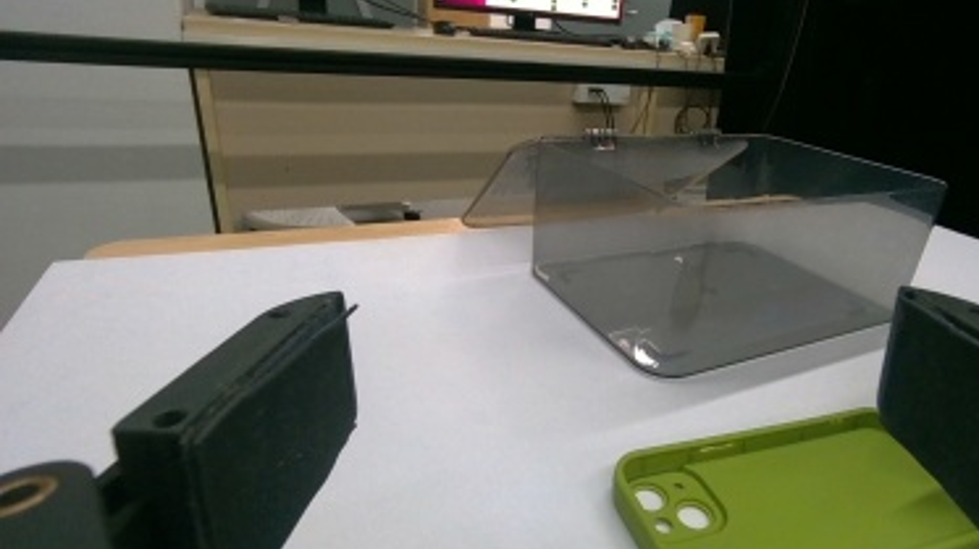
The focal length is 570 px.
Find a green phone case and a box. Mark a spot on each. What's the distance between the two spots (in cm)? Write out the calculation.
Green phone case: pixel (799, 508), depth ~ 22.9 cm
Box: pixel (728, 245), depth ~ 28.6 cm
Gap in the image plane ~ 11.0 cm
Depth gap = 28.6 - 22.9 = 5.7 cm
Total distance = sqrt(gap in the image plane**2 + depth gap**2) = sqrt(11.0**2 + 5.7**2) = 12.4 cm
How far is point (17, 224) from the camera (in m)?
1.161
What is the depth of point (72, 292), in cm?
33.9
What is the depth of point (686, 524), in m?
0.218
